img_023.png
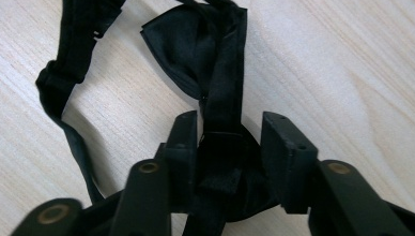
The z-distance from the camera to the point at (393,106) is 12.2 cm.
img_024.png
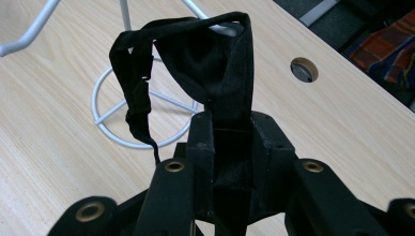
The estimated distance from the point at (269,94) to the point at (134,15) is 24.6 cm.
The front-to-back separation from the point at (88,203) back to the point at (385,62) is 85.6 cm.
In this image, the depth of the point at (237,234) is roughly 9.3 cm.
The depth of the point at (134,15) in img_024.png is 36.7 cm.
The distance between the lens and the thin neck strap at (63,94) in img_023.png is 11.5 cm.
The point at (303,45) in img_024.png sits 40.4 cm from the camera.
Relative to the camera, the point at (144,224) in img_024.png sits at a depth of 5.1 cm.
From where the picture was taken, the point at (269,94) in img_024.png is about 35.1 cm away.
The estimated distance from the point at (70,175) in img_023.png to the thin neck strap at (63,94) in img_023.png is 4.1 cm.
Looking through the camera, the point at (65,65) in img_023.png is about 11.2 cm away.
